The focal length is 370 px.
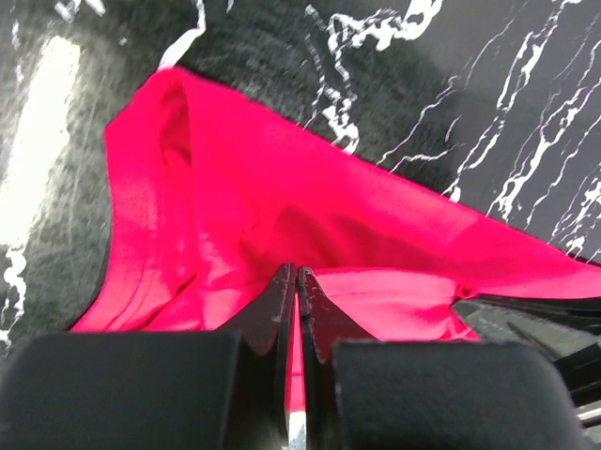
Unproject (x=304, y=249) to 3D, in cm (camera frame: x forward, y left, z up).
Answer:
(22.0, -0.2, -1.3)

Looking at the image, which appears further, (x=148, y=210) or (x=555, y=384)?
(x=148, y=210)

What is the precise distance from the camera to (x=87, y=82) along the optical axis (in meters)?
0.149

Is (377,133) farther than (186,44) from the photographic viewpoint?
Yes

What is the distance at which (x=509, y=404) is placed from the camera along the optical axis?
0.030 metres

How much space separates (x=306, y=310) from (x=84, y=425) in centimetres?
7.1

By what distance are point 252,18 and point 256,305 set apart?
0.128m

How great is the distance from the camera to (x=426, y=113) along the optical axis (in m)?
0.215

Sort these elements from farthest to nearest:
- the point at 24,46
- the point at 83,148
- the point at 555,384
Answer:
1. the point at 83,148
2. the point at 24,46
3. the point at 555,384

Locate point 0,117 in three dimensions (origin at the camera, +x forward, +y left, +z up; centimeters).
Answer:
(14.4, 12.0, 4.4)

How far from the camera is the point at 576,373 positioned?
0.725 feet

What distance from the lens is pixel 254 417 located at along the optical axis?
1.84 inches

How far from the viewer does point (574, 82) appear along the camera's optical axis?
9.70 inches

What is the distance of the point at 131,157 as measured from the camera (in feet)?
0.549

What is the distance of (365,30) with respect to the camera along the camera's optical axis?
0.590ft

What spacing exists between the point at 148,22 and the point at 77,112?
1.88 inches

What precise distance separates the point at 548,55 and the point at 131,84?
0.244 m

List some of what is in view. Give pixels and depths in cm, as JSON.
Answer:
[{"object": "cloth", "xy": [283, 216], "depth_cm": 20.5}]
